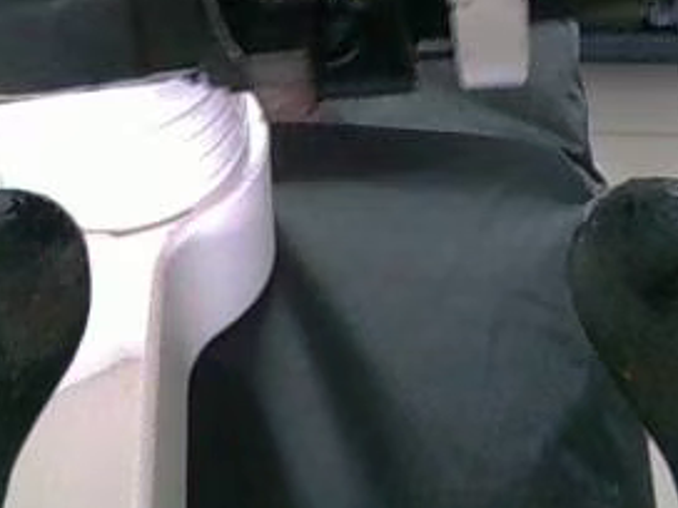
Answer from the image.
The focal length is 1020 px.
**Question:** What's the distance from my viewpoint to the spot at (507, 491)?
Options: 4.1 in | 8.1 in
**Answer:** 8.1 in

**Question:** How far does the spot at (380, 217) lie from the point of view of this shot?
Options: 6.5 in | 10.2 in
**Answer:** 10.2 in

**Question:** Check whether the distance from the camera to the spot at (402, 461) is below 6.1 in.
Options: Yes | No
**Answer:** No

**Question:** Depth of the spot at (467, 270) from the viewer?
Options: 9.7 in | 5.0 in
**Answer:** 9.7 in

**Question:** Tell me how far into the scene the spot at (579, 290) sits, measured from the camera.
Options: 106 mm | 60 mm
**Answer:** 106 mm

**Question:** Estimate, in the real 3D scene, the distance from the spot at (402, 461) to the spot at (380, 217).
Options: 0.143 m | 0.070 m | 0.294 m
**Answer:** 0.070 m

